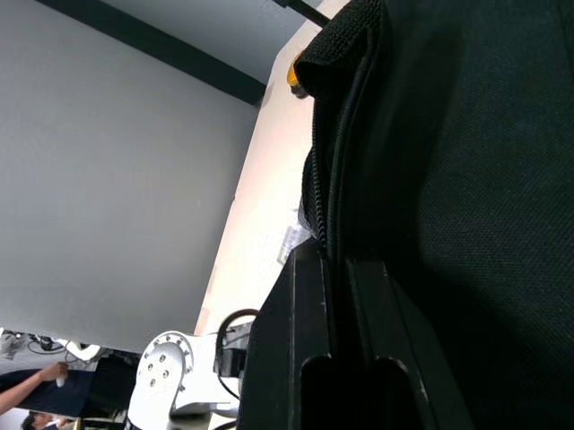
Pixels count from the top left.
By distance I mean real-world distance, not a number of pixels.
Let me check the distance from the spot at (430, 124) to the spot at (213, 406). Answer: 226 mm
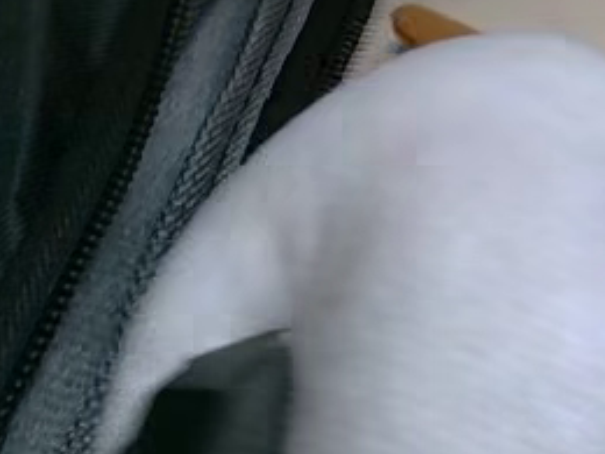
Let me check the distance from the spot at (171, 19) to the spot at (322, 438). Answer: 69 mm
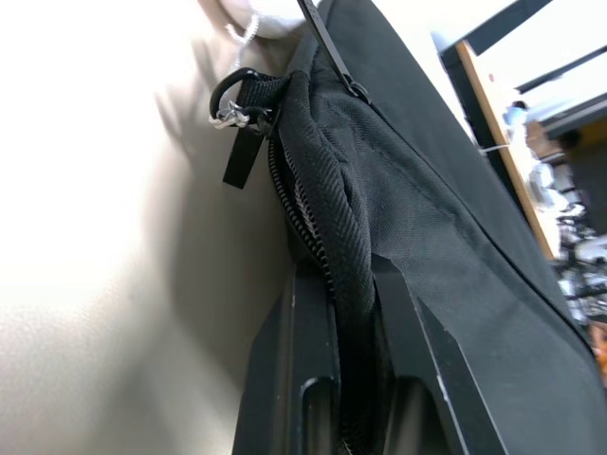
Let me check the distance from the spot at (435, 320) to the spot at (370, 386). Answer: 17 mm
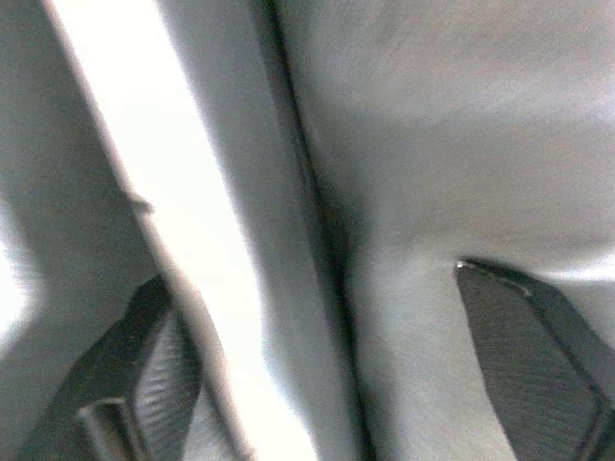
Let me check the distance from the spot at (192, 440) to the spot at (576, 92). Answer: 92 mm
